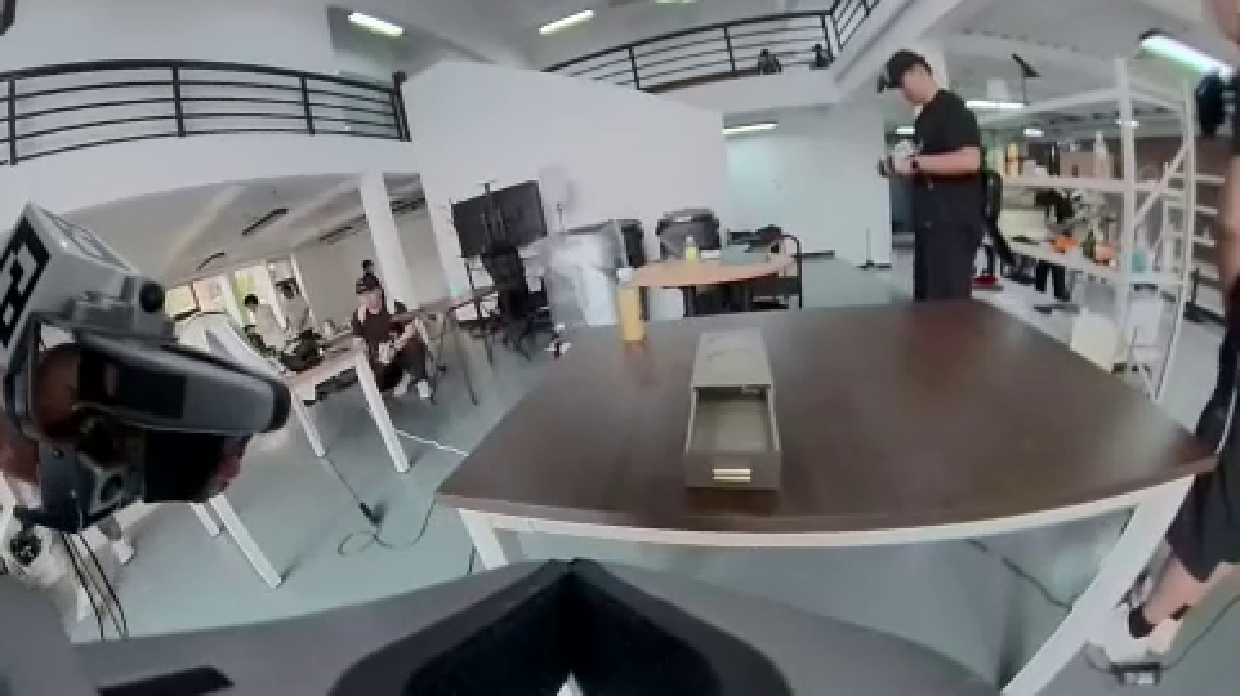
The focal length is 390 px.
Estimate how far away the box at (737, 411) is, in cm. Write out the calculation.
Physical size ≈ 12.6 cm
Endpoints: (689, 411), (774, 411)
Apparent size = 774 − 689 = 85 px
Distance from the camera = focal length × physical size ÷ apparent size = 390 × 12.6 ÷ 85 = 57.8 cm
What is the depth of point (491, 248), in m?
4.204
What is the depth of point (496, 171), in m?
4.573
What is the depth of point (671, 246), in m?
2.808
